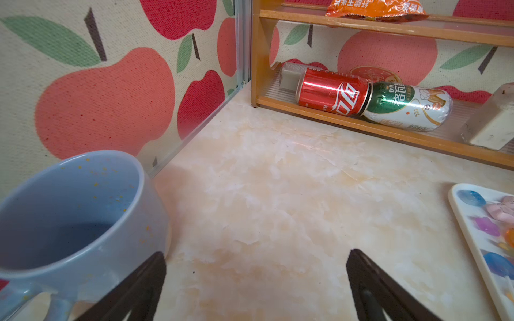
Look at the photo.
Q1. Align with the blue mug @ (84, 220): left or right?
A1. For the blue mug @ (84, 220), it's left.

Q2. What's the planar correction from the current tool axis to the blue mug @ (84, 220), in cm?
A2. It's 15.9 cm to the left and 3.8 cm down in the gripper's frame.

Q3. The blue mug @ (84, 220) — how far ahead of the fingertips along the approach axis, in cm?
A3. The blue mug @ (84, 220) is 6.4 cm ahead.

